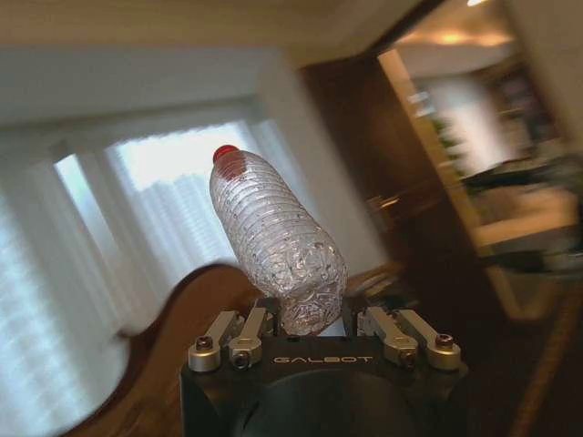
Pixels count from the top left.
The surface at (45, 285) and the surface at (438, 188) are two hundred twenty-four centimetres apart.
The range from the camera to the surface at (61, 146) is one hundred eighty-five centimetres.
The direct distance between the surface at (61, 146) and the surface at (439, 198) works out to two hundred twenty-two centimetres.
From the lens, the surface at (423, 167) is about two hundred thirty-three centimetres away.
